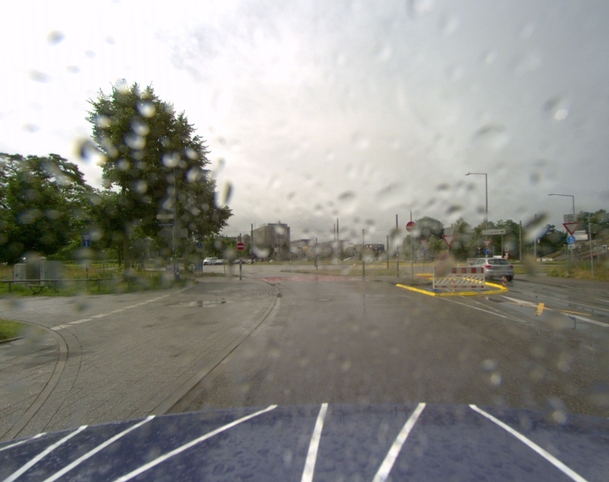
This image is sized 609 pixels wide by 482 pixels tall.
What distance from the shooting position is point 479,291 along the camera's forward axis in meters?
11.3

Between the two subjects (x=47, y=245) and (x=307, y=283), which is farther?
(x=47, y=245)

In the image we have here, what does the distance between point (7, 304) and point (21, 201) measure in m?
21.9

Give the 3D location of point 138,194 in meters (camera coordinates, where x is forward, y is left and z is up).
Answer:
(16.93, 9.10, 2.52)

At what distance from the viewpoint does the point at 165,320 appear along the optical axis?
7.99 metres

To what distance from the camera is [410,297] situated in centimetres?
1116

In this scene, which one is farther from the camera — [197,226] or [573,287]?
[197,226]

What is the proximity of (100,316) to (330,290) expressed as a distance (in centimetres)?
912

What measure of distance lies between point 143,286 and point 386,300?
13379 millimetres

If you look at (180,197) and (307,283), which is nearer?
(307,283)

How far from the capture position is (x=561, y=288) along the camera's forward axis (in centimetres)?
1319

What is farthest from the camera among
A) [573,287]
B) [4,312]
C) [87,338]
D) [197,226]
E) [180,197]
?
[197,226]

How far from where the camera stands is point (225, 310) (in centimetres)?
922

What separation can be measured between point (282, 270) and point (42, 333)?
25719mm

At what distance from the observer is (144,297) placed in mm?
13064

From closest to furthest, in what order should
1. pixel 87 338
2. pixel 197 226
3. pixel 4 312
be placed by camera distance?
pixel 87 338, pixel 4 312, pixel 197 226

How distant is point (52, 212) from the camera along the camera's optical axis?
28.6 m

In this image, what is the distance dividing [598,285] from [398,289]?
9774 mm

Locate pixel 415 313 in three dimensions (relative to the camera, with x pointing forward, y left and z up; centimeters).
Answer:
(788, -318, -207)

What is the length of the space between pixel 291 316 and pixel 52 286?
49.8 feet

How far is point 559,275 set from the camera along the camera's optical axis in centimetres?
1757

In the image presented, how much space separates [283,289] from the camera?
15.5m

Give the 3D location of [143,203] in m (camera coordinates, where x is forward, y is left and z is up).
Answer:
(17.06, 8.91, 2.06)
